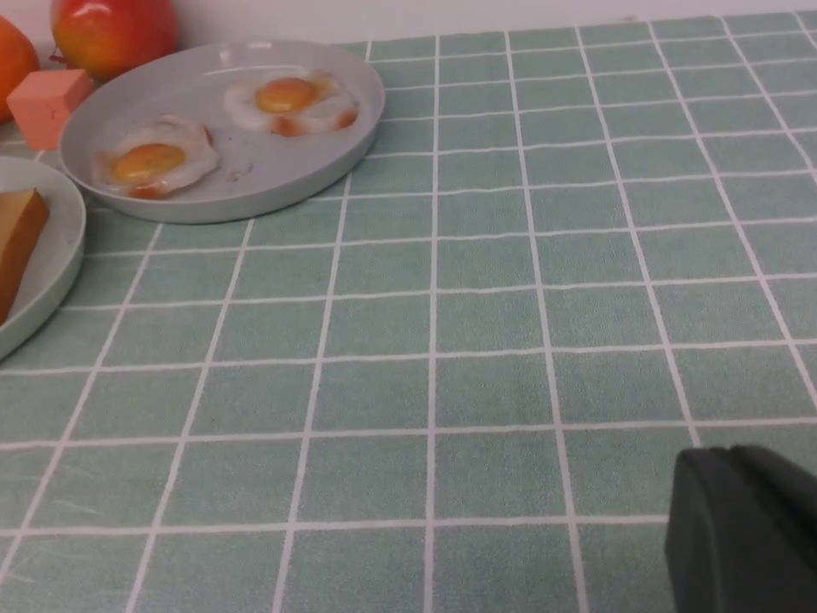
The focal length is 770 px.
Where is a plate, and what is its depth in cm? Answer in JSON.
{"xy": [276, 169], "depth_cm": 42.7}
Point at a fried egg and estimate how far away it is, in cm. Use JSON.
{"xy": [290, 103], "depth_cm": 46.8}
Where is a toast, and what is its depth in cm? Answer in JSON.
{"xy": [3, 231], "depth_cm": 37.7}
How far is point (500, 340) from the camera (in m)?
0.320
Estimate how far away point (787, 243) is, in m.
0.348
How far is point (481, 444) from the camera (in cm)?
28.2
